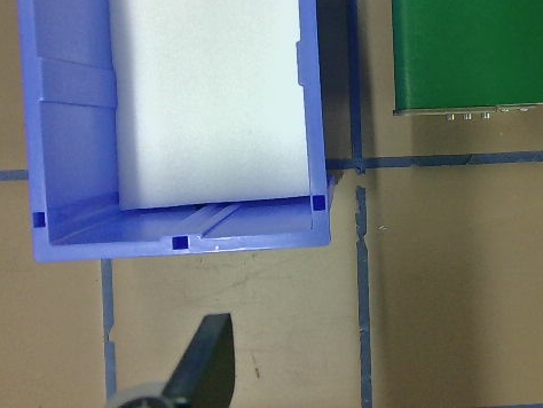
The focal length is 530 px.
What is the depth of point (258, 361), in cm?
49.6
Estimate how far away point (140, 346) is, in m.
0.497
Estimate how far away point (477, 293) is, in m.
0.492
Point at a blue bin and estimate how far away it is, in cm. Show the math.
Location: (78, 219)
Edges: (23, 62), (317, 45)
Apparent size = √((317 − 23)² + (62 − 45)²) = 294 px
Physical size ≈ 20.2 cm
Distance = focal length × physical size / apparent size = 530 × 20.2 / 294 = 36.4 cm
